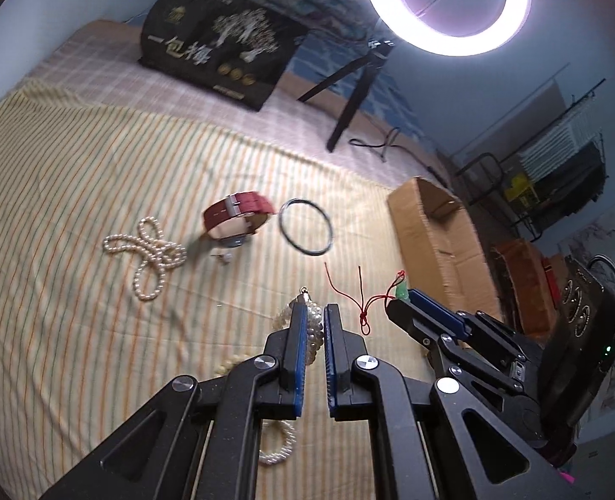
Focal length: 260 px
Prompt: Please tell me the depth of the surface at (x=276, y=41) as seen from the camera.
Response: 267 millimetres

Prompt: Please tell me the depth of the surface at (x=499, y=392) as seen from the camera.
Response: 102 millimetres

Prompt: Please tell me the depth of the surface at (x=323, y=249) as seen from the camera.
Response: 292 millimetres

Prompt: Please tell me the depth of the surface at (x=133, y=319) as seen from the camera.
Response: 163 millimetres

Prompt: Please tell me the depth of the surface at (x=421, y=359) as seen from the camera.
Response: 295 millimetres

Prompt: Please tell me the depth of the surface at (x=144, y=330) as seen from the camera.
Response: 165 millimetres

